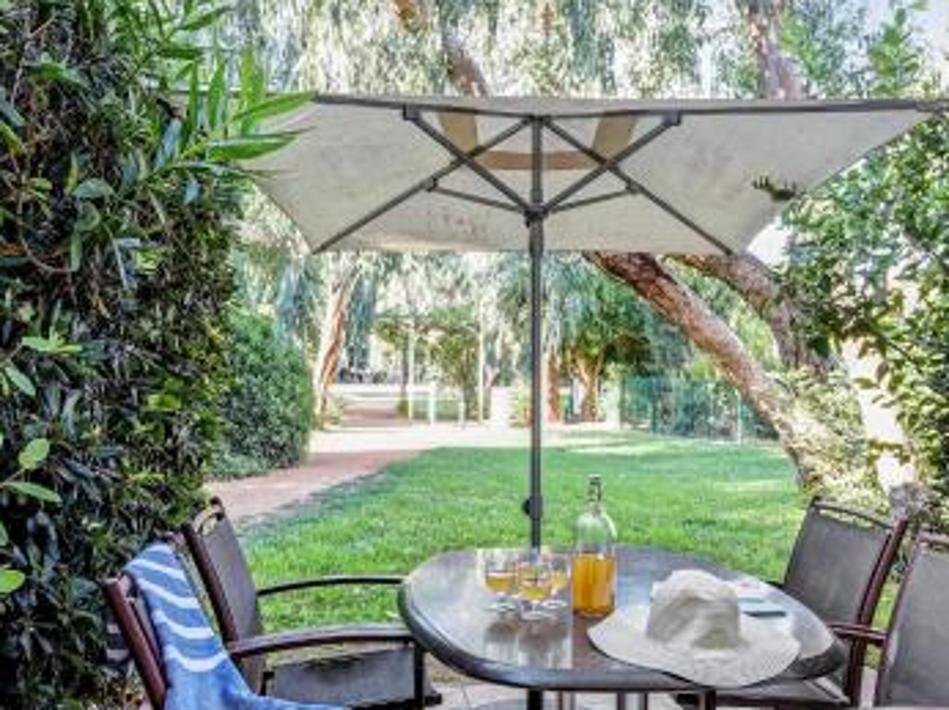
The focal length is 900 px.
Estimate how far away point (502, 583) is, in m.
2.102
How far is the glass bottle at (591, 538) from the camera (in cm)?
210.9
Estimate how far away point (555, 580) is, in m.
2.098
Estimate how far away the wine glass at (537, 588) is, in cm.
203.9
